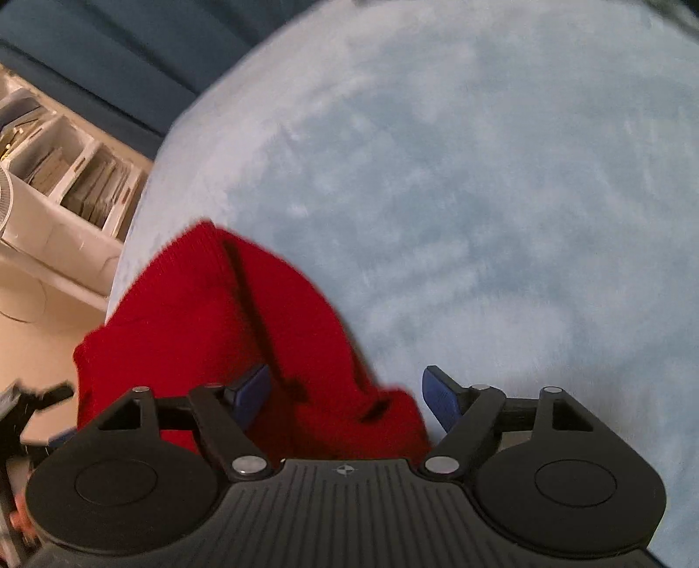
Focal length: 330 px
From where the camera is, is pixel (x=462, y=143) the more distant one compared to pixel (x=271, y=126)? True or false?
false
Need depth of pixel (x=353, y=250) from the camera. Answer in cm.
approx. 23.3 cm
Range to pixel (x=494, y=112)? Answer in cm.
approx. 21.3 cm
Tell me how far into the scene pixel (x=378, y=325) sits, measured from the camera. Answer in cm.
approx. 19.6 cm
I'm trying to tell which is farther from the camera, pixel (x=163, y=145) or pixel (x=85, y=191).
pixel (x=163, y=145)
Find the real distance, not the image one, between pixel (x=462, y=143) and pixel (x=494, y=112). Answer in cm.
approx. 4.5 cm
